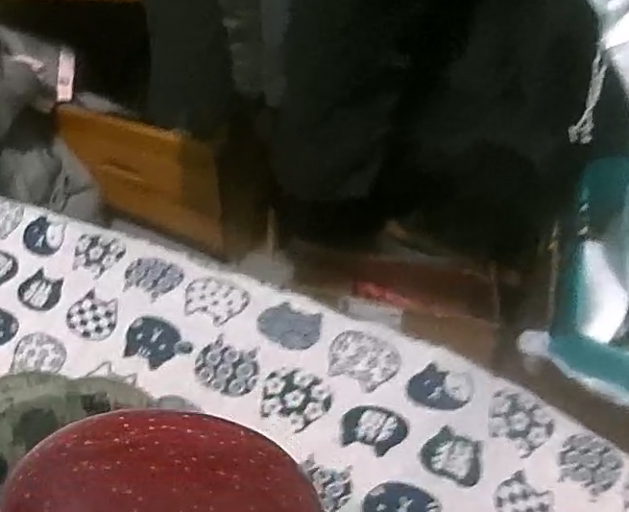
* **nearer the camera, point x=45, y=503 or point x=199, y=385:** point x=45, y=503
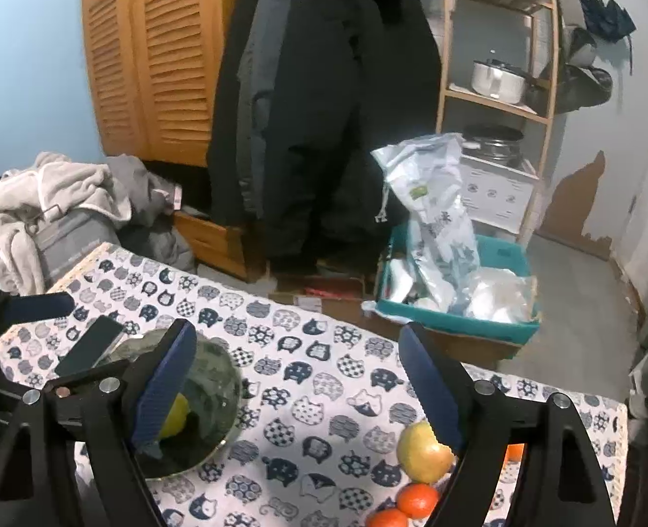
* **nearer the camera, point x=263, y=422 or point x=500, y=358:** point x=263, y=422
